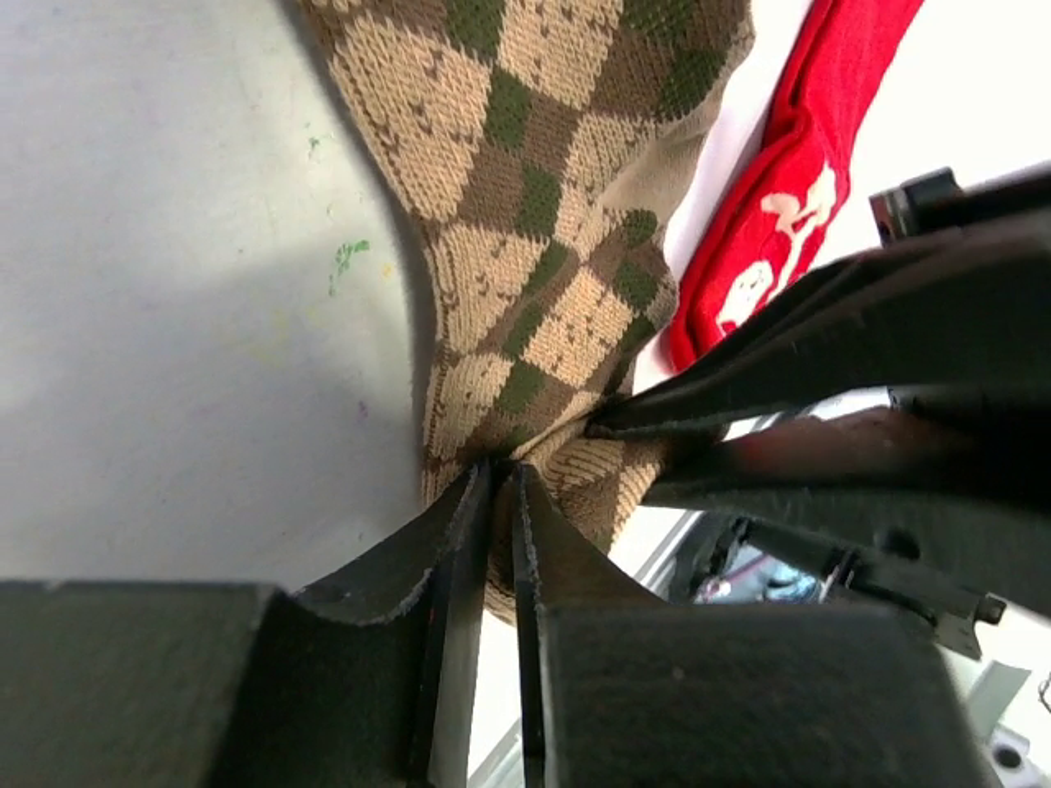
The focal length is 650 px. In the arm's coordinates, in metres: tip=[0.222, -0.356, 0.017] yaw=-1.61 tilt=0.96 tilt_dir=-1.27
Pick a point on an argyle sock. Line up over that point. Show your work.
Argyle sock: pixel (542, 247)
Going straight down, the gripper lands at: (497, 474)
Gap right in the picture ≈ 0.015 m
Gap up in the picture ≈ 0.051 m
Picture right, in the arm's axes = (cos(yaw), sin(yaw)) = (cos(-1.61), sin(-1.61)) = (-0.039, -0.999)
Picture up, in the arm's axes = (-sin(yaw), cos(yaw)) = (0.999, -0.039)
Move = gap right · picture right + gap up · picture up = 0.015 · (-0.039, -0.999) + 0.051 · (0.999, -0.039) = (0.050, -0.017) m
Target = tip + move = (0.222, -0.356) + (0.050, -0.017) = (0.272, -0.373) m
Distance to move = √(0.050² + (-0.017)²) = 0.053 m
Lined up to begin with (within 0.02 m)? 0.053 ≥ 0.02, so no
